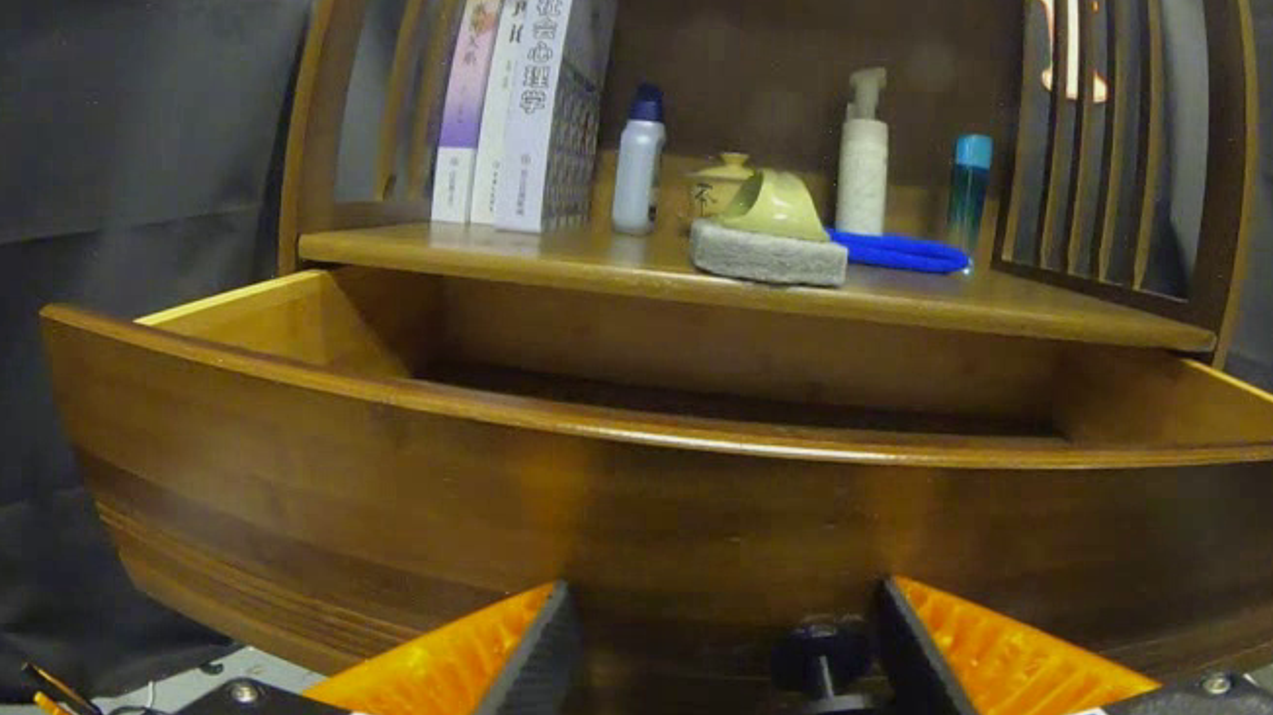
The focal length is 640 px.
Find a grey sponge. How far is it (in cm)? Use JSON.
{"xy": [764, 258], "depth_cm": 30.1}
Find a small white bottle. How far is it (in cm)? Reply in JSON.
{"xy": [643, 135], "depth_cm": 49.1}
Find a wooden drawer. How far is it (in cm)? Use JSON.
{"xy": [383, 444], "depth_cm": 13.8}
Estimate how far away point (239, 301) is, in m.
0.214
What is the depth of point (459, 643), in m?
0.109
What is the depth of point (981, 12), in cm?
59.6
